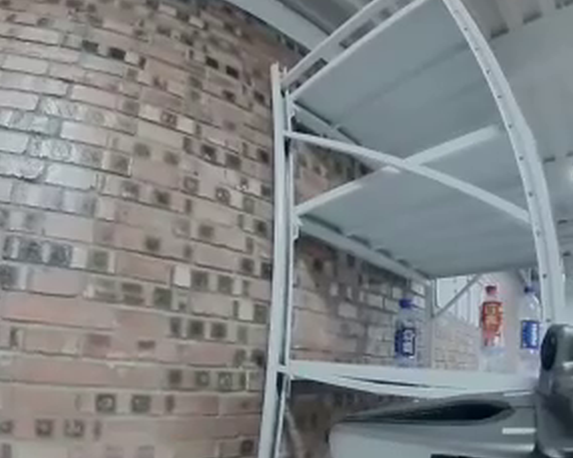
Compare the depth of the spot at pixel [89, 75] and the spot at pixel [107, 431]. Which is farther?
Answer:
The spot at pixel [89, 75] is the farther one.
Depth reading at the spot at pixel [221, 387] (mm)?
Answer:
About 665 millimetres from the camera.
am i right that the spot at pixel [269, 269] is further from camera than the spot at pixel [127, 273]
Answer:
yes
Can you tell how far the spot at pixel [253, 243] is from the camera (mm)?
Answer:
Approximately 872 millimetres.
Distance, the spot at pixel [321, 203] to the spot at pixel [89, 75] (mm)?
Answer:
It's about 697 millimetres.
